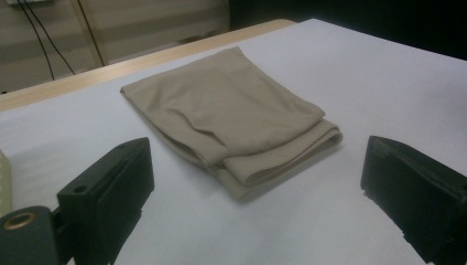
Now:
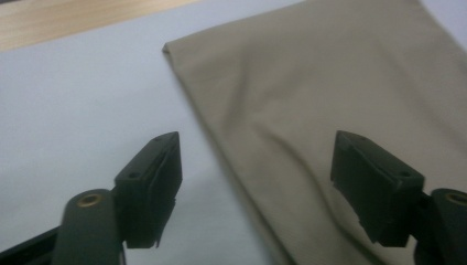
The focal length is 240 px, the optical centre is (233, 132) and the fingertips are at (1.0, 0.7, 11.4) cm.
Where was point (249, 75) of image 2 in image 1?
[162, 91]
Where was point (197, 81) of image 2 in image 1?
[137, 97]
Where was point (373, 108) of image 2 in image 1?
[220, 95]
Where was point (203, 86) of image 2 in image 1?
[139, 98]
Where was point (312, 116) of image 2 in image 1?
[191, 101]
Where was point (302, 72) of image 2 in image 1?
[187, 86]
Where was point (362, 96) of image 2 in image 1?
[215, 91]
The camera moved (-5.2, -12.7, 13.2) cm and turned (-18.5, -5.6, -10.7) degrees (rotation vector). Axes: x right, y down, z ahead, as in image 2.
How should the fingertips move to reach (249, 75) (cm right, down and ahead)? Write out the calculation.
Same point in image 1: (162, 91)
Lens distortion: small
Without the rotation = (162, 91) rotated by (18.5, 5.6, 10.7) degrees = (197, -6)
Parallax in y = -6 − 75 = -81 px
Pixels from centre = -6 − 132 = -138 px
Depth = (focal length × move down − pixels from centre × move ahead) ÷ parallax = (240 × (-12.7) − (-138) × 13.2) ÷ (-81) = (-3048 − (-1821.6)) ÷ (-81) = -1226.4 ÷ (-81) = 15.1 cm
Right of the camera = (x − centre x) × depth ÷ focal length = (249 − 233) × 15.1 ÷ 240 = 1.0 cm
Down from the camera = (y − centre y) × depth ÷ focal length = (75 − 132) × 15.1 ÷ 240 = -3.6 cm
Offset = (right, down, depth) − fingertips = (1.0, -3.6, 15.1) − (1.0, 0.7, 11.4) = (0.0, -4.3, 3.7) cm
If I closed now, would that point be between the fingertips? no
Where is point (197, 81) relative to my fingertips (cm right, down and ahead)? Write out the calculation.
Same point in image 1: (137, 97)
Lens distortion: small
Without the rotation = (137, 97) rotated by (18.5, 5.6, 10.7) degrees = (170, -3)
Parallax in y = -3 − 81 = -84 px
Pixels from centre = -3 − 132 = -135 px
Depth = (focal length × move down − pixels from centre × move ahead) ÷ parallax = (240 × (-12.7) − (-135) × 13.2) ÷ (-84) = (-3048 − (-1782)) ÷ (-84) = -1266 ÷ (-84) = 15.1 cm
Right of the camera = (x − centre x) × depth ÷ focal length = (197 − 233) × 15.1 ÷ 240 = -2.3 cm
Down from the camera = (y − centre y) × depth ÷ focal length = (81 − 132) × 15.1 ÷ 240 = -3.2 cm
Offset = (right, down, depth) − fingertips = (-2.3, -3.2, 15.1) − (1.0, 0.7, 11.4) = (-3.3, -3.9, 3.7) cm
If I closed now, would that point be between the fingertips? no
